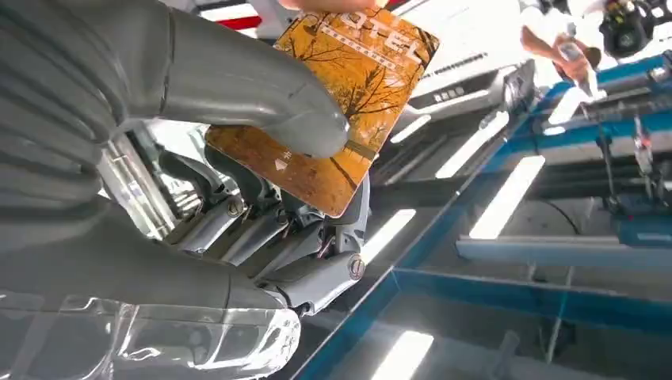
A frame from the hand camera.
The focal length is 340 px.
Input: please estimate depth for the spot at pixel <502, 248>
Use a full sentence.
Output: The estimated depth of the spot at pixel <502, 248> from the camera is 2.41 m.
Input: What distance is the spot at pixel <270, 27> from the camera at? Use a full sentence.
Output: From where the picture was taken, the spot at pixel <270, 27> is about 1.26 m away.
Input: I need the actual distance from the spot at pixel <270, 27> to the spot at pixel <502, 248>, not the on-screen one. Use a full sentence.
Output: The estimated distance from the spot at pixel <502, 248> to the spot at pixel <270, 27> is 2.09 m.
